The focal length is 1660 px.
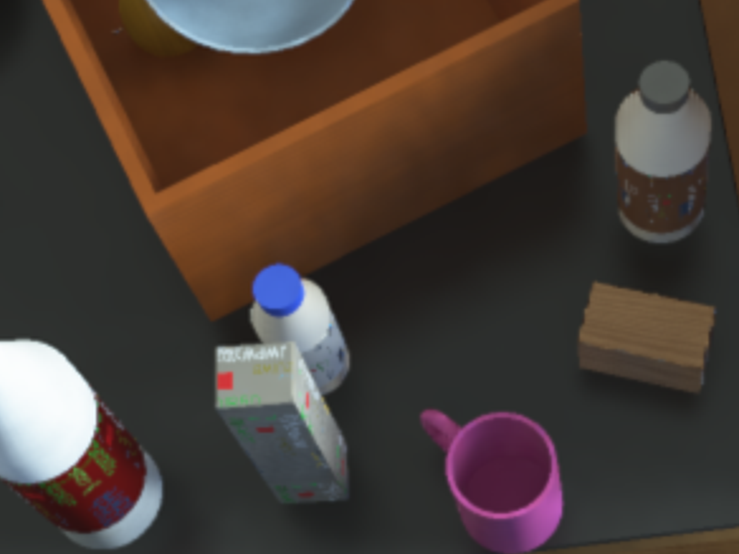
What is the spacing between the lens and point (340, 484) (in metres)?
1.074

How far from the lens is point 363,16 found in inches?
49.34

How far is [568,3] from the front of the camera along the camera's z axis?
1.035 metres

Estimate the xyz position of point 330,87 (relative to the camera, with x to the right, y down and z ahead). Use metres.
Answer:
(-0.029, -0.141, 1.232)

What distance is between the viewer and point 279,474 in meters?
1.048

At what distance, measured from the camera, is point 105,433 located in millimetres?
1004

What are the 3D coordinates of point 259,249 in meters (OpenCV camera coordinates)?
(-0.074, -0.019, 1.115)

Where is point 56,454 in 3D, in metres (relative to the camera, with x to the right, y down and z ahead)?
(-0.179, 0.102, 0.956)

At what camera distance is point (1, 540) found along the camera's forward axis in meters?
1.127

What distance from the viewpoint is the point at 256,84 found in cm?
124.2

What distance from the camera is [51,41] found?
1.289 m

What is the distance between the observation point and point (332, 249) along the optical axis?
1.162 meters
